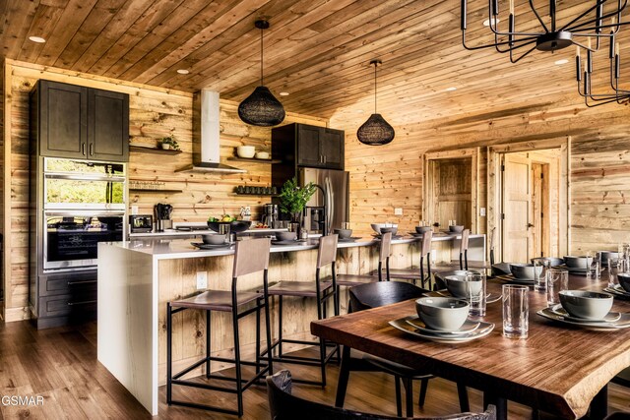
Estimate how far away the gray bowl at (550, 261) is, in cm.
288.1
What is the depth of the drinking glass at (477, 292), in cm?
154.1
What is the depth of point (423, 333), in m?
1.271
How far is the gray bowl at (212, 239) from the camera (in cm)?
282.8
